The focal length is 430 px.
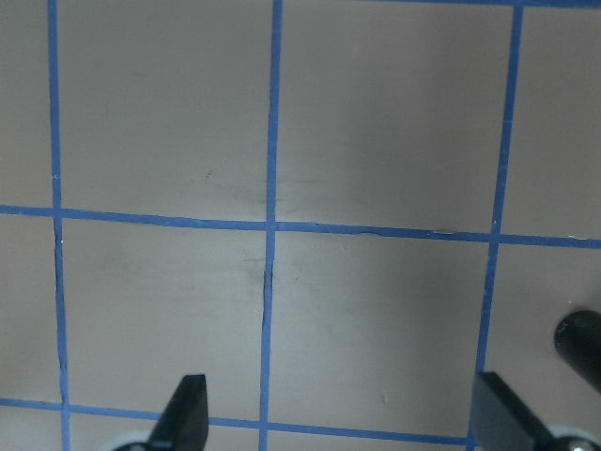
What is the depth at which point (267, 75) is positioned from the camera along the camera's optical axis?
0.45 m

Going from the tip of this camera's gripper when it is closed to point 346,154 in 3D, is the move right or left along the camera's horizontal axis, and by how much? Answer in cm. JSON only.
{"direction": "right", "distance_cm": 3.2}

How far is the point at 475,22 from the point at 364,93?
12.9 cm

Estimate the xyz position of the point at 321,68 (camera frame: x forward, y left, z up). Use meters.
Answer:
(0.448, -0.017, 0.161)

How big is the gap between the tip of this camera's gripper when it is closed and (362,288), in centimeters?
32.4

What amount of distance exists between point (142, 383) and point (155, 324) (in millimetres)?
76

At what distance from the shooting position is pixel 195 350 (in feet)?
1.65

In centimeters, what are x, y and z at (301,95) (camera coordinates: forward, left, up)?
(45.3, 0.3, 13.5)

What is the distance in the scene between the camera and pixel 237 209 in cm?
47.5

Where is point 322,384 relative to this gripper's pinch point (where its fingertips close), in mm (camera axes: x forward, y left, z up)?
(338, -9, -125)

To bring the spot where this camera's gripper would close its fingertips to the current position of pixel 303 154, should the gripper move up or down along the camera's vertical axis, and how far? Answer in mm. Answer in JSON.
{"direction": "up", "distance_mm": 133}

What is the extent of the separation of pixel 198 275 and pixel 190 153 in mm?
136

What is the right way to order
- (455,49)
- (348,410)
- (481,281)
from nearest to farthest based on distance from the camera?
(455,49) → (481,281) → (348,410)

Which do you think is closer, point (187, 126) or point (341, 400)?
point (187, 126)

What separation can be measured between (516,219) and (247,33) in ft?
1.12

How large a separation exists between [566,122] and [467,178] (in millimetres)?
113

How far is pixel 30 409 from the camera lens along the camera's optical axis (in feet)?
1.73

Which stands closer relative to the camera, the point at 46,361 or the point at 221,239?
the point at 221,239

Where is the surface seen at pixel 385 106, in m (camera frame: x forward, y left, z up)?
(0.450, -0.084, 0.122)

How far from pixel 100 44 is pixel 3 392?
0.43m

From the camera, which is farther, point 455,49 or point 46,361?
point 46,361

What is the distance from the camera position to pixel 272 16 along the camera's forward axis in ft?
1.46

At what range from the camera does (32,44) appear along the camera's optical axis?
0.46 metres

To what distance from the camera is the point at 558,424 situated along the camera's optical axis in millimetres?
491

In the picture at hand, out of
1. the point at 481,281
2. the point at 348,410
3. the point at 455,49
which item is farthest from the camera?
the point at 348,410

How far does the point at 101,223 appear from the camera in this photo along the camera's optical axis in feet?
1.59

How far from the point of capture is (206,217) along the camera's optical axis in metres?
0.48
